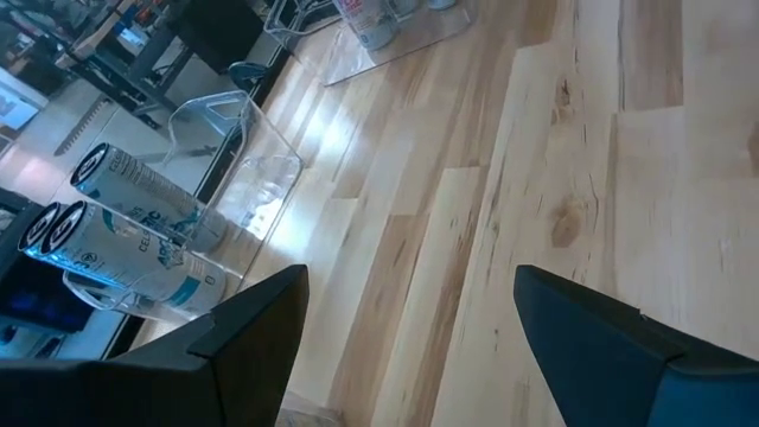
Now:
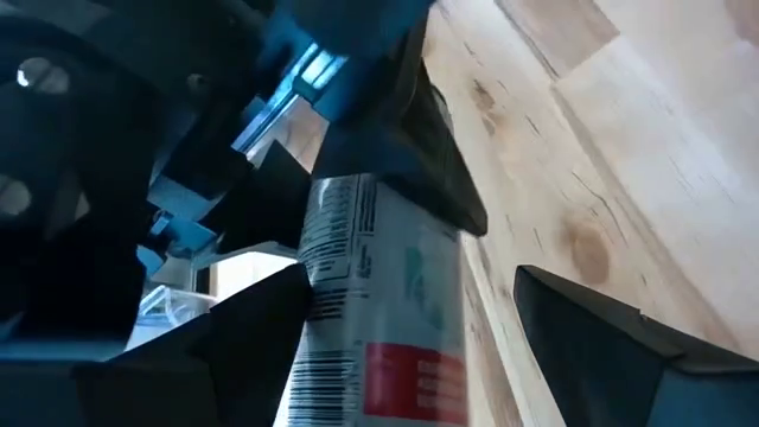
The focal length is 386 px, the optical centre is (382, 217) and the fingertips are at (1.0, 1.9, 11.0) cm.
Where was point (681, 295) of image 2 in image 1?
[604, 273]
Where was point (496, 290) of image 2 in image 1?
[491, 223]
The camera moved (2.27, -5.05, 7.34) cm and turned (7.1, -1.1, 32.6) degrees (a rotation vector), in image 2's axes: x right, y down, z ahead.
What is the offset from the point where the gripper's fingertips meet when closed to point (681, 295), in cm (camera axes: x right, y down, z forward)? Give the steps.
Same point in image 1: (604, 273)
Lens distortion: small
With the camera's turn undone = (604, 273) rotated by (-7.1, 1.1, -32.6) degrees = (623, 187)
Shift in y = 187 - 295 = -108 px
Pixels from centre = 187 - 217 = -30 px
Depth = (focal length * move down - pixels from centre * move ahead) / shift = (386 * (-5.05) - (-30) * 7.34) / (-108) = (-1949.3 - (-220.2)) / (-108) = -1729.1 / (-108) = 16.0 cm
Right of the camera: about 12.6 cm
Down from the camera: about 3.3 cm
From the fingertips = (right, down, depth) - fingertips = (12.6, 3.3, 16.0) - (1.0, 1.9, 11.0) = (11.6, 1.4, 5.0) cm
Between the fingers? no
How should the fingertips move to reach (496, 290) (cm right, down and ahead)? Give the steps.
Same point in image 1: (491, 223)
Lens distortion: small
With the camera's turn undone = (491, 223) rotated by (-7.1, 1.1, -32.6) degrees = (498, 206)
Shift in y = 206 - 290 = -84 px
Pixels from centre = 206 - 217 = -11 px
Depth = (focal length * move down - pixels from centre * move ahead) / shift = (386 * (-5.05) - (-11) * 7.34) / (-84) = (-1949.3 - (-80.74)) / (-84) = -1868.56 / (-84) = 22.2 cm
Right of the camera = (x - centre x) * depth / focal length = (496 - 382) * 22.2 / 386 = 6.6 cm
Down from the camera = (y - centre y) * depth / focal length = (290 - 217) * 22.2 / 386 = 4.2 cm
From the fingertips = (right, down, depth) - fingertips = (6.6, 4.2, 22.2) - (1.0, 1.9, 11.0) = (5.6, 2.3, 11.2) cm
Between the fingers? no
